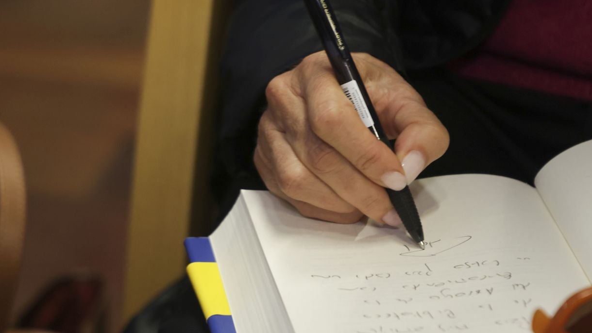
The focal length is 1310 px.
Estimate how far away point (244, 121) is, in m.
0.70
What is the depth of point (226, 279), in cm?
60.5
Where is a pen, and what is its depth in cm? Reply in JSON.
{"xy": [353, 85], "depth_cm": 62.1}
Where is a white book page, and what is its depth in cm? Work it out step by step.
Location: (422, 304)
Endpoints: (293, 324), (587, 281)
Size in pixels = sqrt((587 - 293)^2 + (324 - 281)^2) = 297 px
True size ≈ 12.9 cm
Depth = focal length * true size / size in pixels = 1310 * 12.9 / 297 = 56.9 cm
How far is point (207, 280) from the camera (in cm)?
60.4
